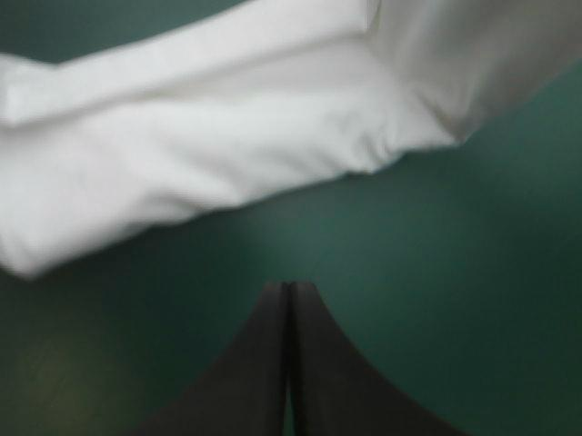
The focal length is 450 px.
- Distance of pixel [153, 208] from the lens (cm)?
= 28.8
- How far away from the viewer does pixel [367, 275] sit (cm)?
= 31.1
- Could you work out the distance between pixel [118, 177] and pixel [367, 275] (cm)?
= 17.7
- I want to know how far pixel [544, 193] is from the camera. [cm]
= 33.2
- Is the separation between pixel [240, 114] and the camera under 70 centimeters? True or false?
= True
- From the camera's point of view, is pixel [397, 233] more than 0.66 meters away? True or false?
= False
